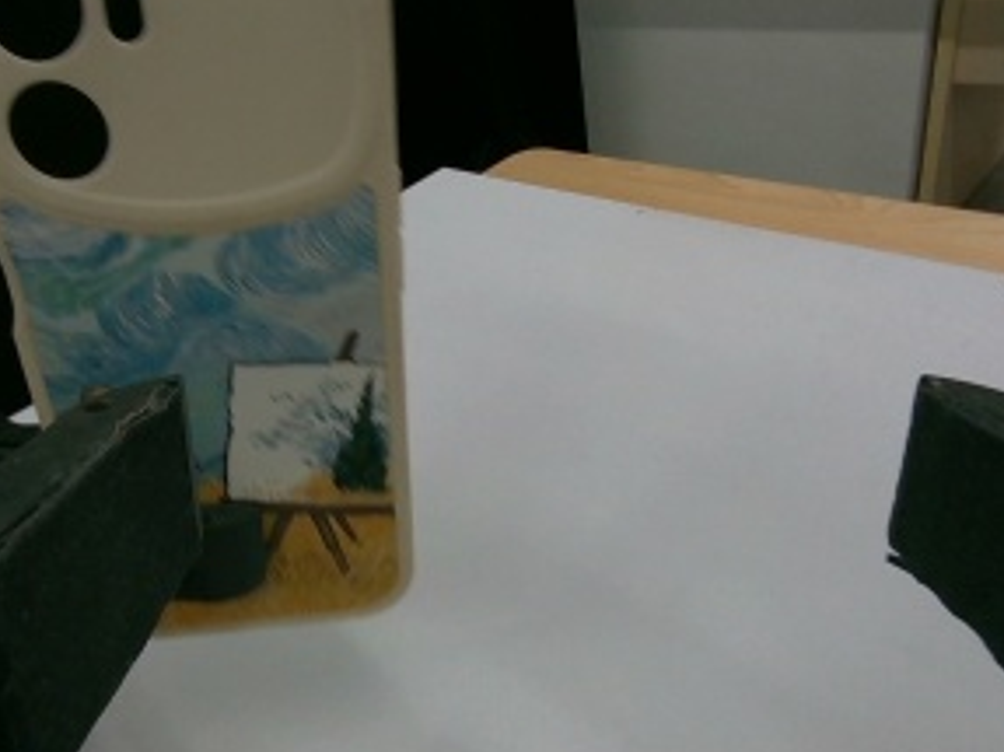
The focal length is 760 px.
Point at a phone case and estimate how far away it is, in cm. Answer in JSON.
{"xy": [162, 68], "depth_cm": 13.4}
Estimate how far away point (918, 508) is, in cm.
9.0
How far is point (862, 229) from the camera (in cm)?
45.6
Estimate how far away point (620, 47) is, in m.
1.65
